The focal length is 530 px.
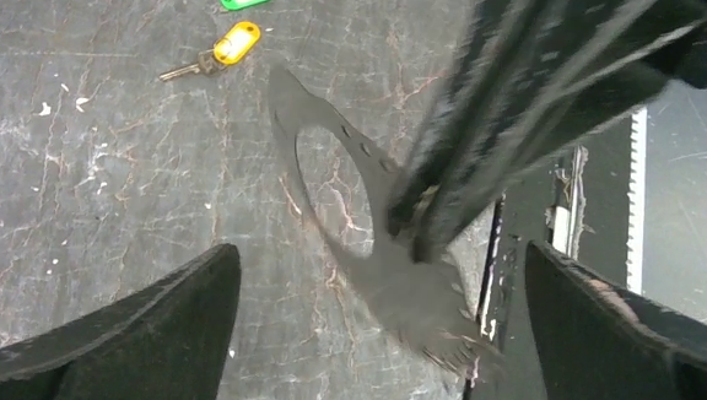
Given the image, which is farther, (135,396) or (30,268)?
(30,268)

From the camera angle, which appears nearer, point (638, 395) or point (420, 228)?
point (638, 395)

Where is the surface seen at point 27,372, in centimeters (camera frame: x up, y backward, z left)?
(-2.2, -6.9, 4.1)

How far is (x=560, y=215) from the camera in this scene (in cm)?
43.0

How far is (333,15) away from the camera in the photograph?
47.6 centimetres

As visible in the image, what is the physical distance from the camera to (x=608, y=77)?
121 mm

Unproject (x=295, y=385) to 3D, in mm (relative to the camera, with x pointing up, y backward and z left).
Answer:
(-122, -354, 38)

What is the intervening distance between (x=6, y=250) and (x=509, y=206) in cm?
36.2

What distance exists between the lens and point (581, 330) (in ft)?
0.33

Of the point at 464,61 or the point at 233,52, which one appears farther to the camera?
the point at 233,52

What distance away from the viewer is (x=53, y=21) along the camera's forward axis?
43.1cm

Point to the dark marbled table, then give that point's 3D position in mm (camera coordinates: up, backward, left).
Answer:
[5, 174], at (18, -379, 240)

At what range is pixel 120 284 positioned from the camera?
363mm

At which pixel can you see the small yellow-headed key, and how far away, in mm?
(227,47), 438 mm

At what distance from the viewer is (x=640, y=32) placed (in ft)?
0.34

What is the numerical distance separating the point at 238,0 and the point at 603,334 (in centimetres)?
44.4

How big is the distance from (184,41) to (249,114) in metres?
0.09

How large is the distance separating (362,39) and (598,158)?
0.769ft

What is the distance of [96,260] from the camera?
1.202 feet
